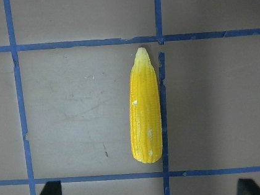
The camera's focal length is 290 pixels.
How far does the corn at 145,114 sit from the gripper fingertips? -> 27.7 centimeters
